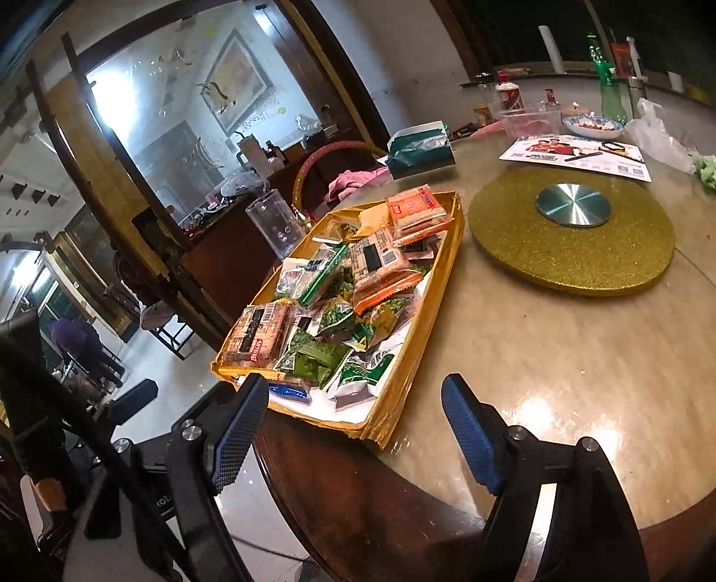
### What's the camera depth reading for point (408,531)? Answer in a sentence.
The picture puts point (408,531) at a depth of 154 mm.

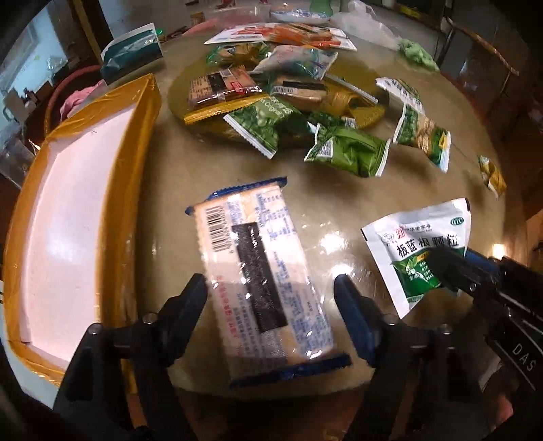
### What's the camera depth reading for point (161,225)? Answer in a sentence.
The picture puts point (161,225) at a depth of 174 mm.

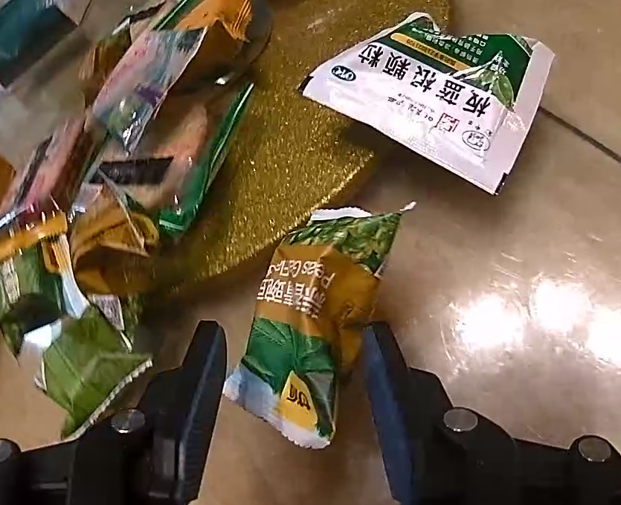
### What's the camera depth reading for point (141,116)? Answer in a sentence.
The picture puts point (141,116) at a depth of 195 mm.

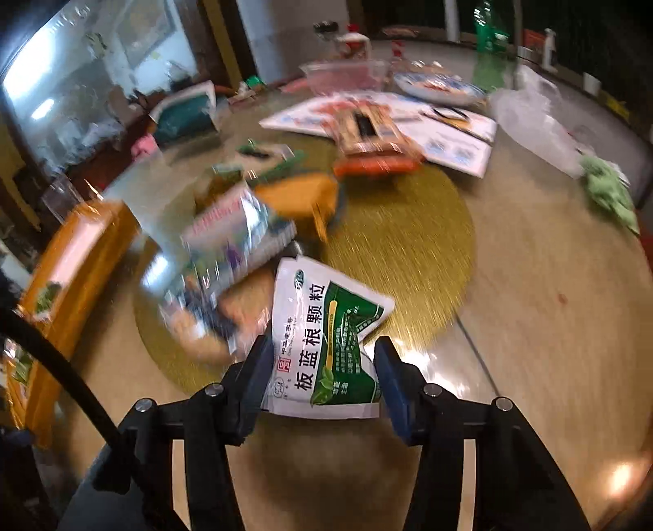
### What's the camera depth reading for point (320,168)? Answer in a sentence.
The picture puts point (320,168) at a depth of 240 mm.

